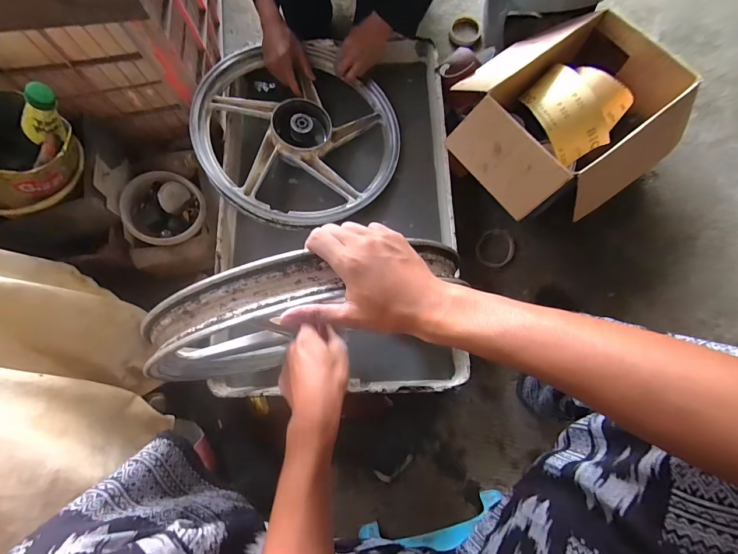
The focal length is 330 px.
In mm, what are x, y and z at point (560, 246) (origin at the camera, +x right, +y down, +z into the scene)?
(393, -62, 676)

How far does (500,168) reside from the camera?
63.8 cm

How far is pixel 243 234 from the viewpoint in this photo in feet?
2.568

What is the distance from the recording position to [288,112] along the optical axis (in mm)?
717

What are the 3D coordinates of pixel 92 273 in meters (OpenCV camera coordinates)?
(-0.571, -0.008, 0.681)

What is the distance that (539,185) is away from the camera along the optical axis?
2.006 feet

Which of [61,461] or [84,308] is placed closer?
[61,461]

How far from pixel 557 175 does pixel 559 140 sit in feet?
0.349

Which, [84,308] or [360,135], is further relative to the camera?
[360,135]

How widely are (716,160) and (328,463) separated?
3.544 feet

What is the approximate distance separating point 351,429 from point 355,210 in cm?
45.7

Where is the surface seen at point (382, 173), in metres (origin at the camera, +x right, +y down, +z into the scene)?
(0.031, -0.236, 0.751)

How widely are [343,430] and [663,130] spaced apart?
2.773 feet

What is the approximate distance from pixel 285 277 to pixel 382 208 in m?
0.476

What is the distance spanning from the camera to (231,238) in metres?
0.715

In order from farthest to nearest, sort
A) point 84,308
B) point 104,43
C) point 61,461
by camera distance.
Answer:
1. point 104,43
2. point 84,308
3. point 61,461

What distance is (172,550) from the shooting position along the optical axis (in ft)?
0.899

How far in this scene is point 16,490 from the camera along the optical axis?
355mm

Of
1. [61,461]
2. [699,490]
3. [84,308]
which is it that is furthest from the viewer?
[84,308]

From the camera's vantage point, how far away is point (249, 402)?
0.689 m

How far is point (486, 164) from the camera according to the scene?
0.651 metres

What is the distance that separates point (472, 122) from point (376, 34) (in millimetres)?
286

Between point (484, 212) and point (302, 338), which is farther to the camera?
point (484, 212)
